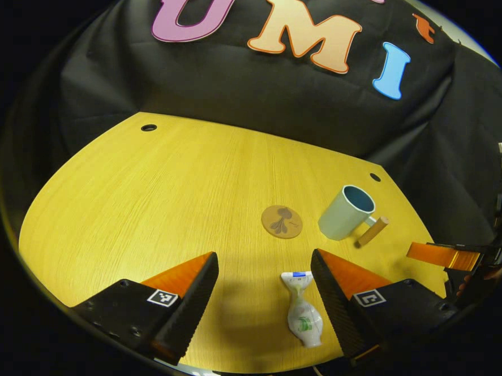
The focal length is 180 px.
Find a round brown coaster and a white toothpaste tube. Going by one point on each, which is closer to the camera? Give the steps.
Round brown coaster: at (282, 221), depth ≈ 32.3 cm
White toothpaste tube: at (303, 311), depth ≈ 17.2 cm
Comparison: 17.2 < 32.3
Closer to the camera: white toothpaste tube
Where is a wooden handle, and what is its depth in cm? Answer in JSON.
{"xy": [372, 232], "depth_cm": 26.8}
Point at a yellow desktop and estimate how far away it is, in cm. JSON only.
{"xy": [159, 198], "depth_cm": 28.7}
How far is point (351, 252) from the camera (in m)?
0.30
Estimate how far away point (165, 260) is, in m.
0.20
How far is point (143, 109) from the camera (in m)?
0.53
